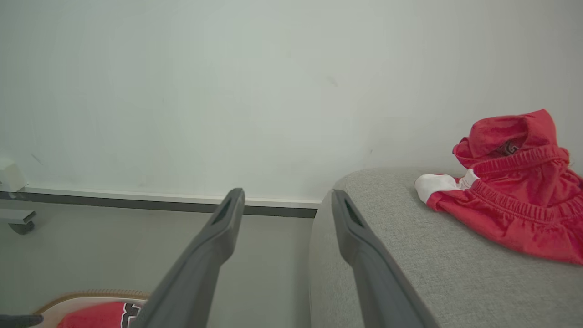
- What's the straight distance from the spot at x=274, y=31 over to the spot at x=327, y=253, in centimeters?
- 45.5 centimeters or so.
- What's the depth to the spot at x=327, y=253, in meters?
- 0.306 meters, roughly.
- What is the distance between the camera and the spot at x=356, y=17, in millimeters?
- 447 millimeters.
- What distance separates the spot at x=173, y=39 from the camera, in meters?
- Somewhere near 0.482 meters.
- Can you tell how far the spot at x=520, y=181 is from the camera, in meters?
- About 0.220 meters from the camera.
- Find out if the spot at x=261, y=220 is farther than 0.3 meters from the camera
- yes
